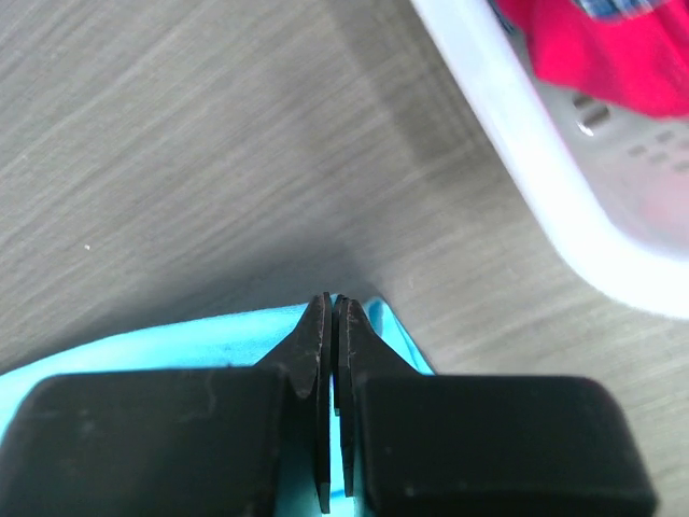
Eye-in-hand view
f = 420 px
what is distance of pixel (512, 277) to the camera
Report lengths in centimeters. 20.7
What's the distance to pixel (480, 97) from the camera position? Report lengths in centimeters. 10.2
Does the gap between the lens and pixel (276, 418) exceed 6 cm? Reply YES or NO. NO
